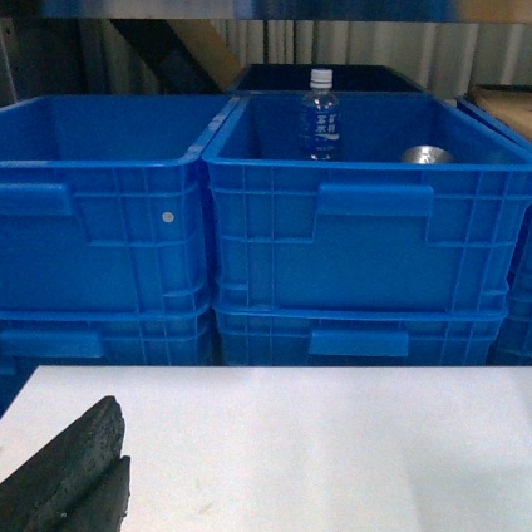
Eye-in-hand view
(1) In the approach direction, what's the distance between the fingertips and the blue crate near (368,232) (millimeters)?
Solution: About 375 millimeters
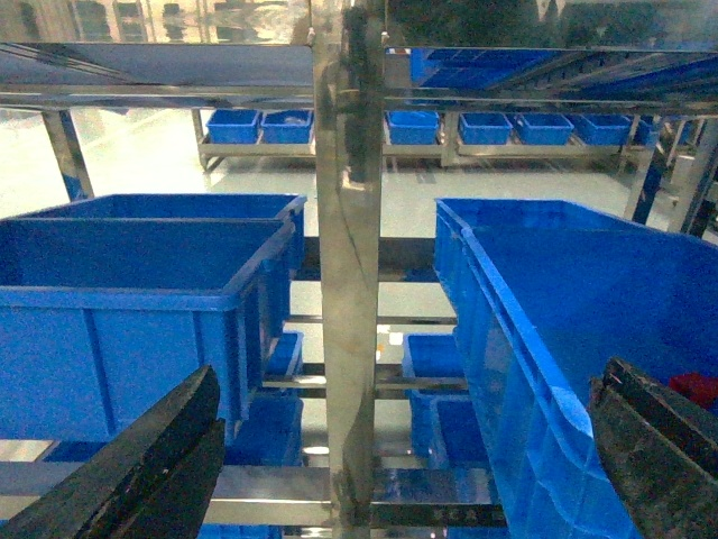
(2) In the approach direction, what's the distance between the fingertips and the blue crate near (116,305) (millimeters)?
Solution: About 262 millimeters
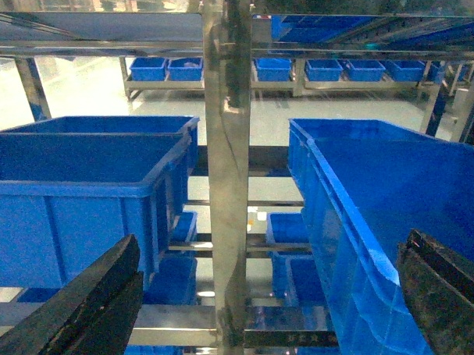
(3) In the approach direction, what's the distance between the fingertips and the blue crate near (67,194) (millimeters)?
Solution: About 260 millimeters
